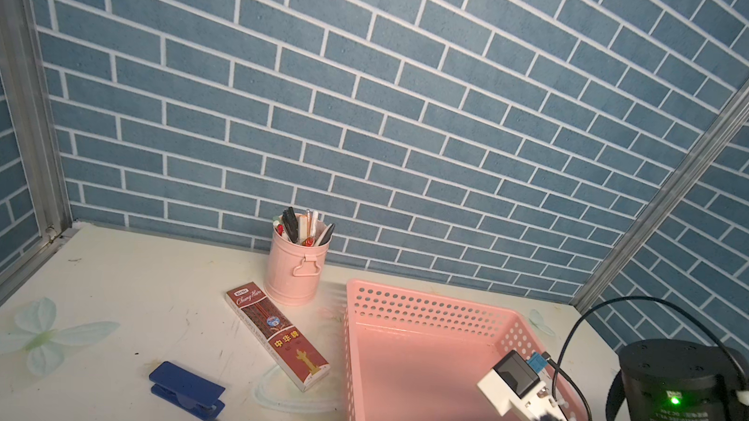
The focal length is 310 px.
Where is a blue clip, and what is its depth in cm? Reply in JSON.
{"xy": [181, 388], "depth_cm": 34.3}
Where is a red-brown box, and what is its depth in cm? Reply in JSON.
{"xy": [306, 366], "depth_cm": 42.8}
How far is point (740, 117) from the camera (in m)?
0.63
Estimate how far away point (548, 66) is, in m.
0.55
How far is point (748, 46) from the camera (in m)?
0.59
